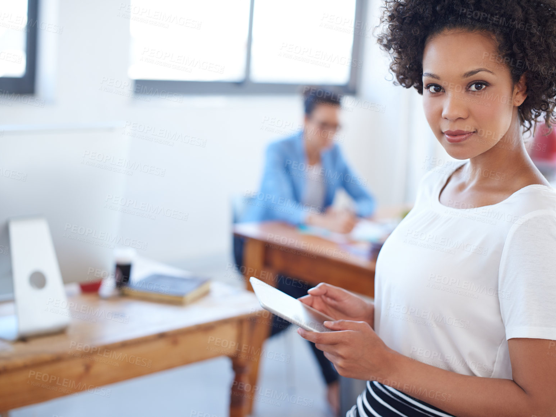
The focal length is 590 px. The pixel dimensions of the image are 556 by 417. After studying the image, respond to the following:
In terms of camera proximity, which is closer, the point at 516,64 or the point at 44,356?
the point at 516,64

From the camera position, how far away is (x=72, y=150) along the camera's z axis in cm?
153

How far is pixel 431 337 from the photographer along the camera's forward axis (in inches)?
42.2

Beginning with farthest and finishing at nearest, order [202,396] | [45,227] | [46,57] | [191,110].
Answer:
[191,110] > [46,57] > [202,396] > [45,227]

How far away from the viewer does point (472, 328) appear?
1.01m

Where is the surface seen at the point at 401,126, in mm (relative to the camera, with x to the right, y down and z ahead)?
(1067, -704, 5064)

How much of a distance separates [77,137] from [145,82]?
226 centimetres

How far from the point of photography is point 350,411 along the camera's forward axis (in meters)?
1.25

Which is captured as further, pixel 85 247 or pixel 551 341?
pixel 85 247

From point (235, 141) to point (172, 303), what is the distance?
250cm

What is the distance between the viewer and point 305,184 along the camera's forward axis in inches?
128

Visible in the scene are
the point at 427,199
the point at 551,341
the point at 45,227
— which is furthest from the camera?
the point at 45,227

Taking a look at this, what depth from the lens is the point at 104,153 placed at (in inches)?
63.0

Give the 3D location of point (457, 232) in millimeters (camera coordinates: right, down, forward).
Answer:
(324, 44, 1057)

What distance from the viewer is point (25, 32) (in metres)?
3.21

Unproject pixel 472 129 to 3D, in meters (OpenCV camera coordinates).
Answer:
(0.34, -0.14, 1.02)

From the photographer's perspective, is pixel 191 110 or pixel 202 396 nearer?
pixel 202 396

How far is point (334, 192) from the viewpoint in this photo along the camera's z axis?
3.35 metres

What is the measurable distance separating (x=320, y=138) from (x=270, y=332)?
3.52ft

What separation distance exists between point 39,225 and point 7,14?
204 cm

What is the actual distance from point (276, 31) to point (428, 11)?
11.4ft

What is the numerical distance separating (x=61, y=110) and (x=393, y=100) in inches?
114

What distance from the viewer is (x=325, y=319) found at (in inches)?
46.7
